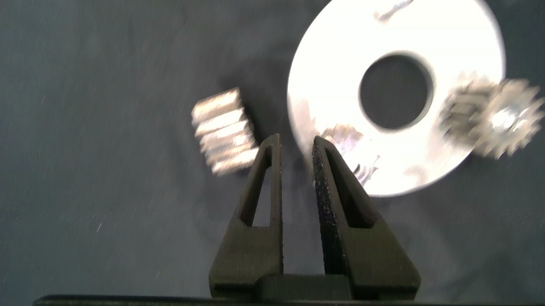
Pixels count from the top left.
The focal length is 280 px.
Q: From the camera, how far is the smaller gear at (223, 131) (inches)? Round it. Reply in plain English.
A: The estimated depth of the smaller gear at (223, 131) from the camera is 6 in.
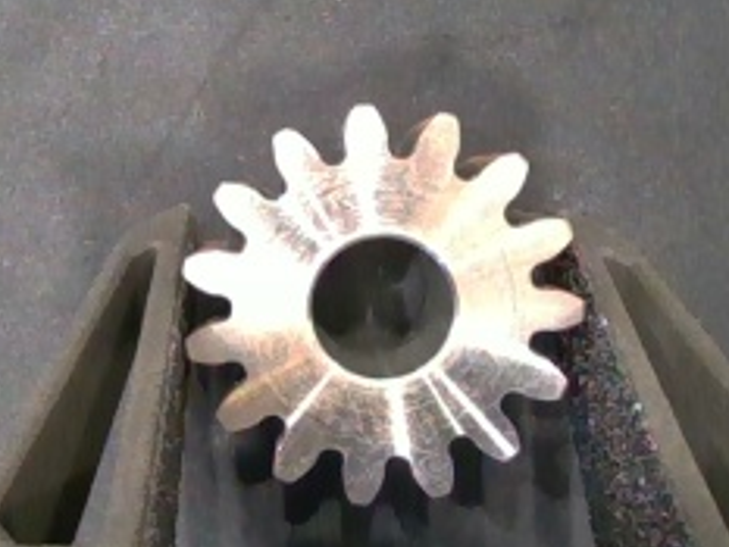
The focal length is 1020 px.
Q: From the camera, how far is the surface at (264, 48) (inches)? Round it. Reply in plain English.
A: The estimated depth of the surface at (264, 48) from the camera is 5 in.
